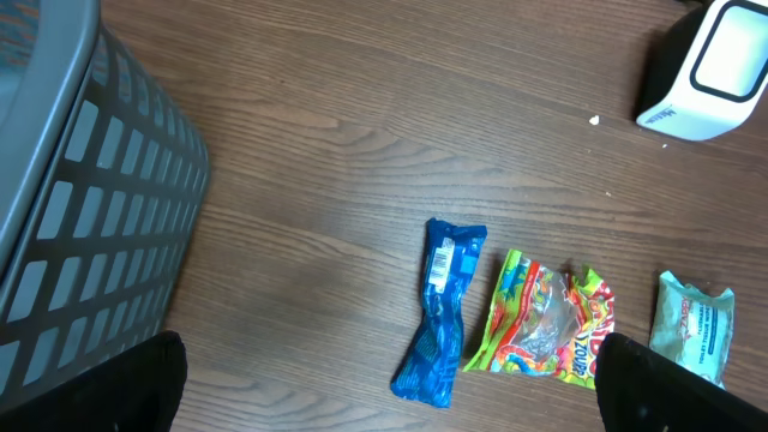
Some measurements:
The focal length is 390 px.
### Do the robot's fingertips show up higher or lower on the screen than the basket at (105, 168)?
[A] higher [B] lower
B

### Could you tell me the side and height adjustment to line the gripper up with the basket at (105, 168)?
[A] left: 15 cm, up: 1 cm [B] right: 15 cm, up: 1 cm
A

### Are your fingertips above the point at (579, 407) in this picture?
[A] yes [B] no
A

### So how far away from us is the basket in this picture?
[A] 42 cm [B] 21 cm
B

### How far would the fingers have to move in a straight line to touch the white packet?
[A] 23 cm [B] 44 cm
B

